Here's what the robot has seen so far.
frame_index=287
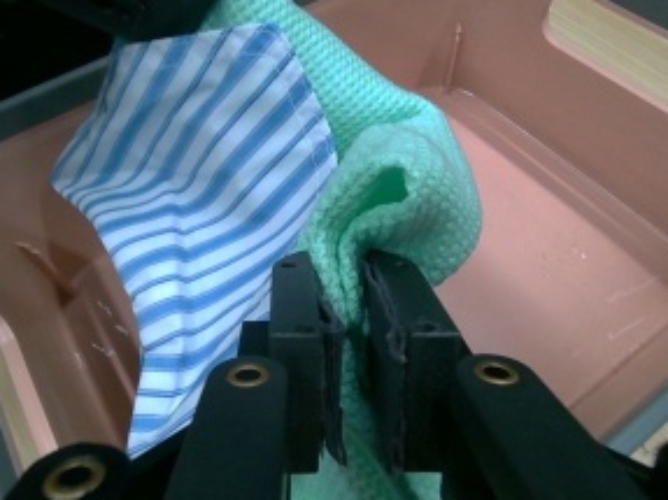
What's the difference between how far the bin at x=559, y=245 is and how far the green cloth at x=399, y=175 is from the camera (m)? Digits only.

0.139

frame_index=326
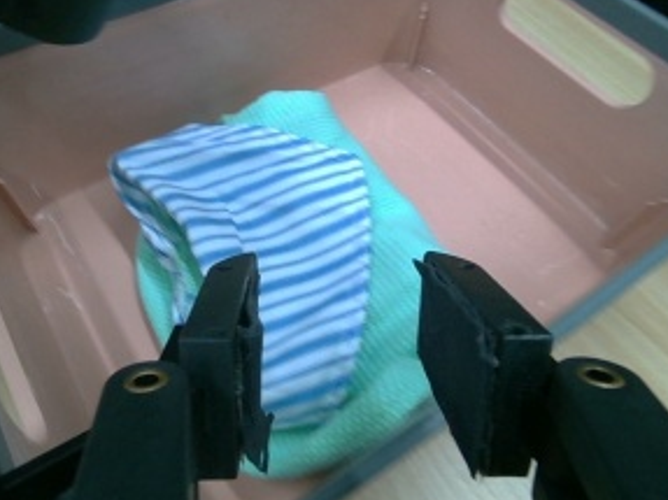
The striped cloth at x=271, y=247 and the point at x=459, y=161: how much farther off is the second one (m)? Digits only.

0.068

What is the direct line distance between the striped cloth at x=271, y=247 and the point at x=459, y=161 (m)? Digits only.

0.123

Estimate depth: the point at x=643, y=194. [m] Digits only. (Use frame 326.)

0.234

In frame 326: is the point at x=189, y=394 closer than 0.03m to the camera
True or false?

False.

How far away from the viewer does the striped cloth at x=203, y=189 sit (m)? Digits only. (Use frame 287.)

0.139

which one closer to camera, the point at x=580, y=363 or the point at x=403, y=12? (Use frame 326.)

point at x=580, y=363

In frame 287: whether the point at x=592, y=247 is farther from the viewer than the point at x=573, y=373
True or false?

True.

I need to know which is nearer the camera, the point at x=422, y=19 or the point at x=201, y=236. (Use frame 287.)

point at x=201, y=236

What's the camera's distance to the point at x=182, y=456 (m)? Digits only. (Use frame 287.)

0.054

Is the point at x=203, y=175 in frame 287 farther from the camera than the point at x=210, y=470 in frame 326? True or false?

True.

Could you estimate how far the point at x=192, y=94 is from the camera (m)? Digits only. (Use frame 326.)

0.242

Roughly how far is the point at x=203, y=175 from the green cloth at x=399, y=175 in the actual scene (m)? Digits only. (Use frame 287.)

0.064

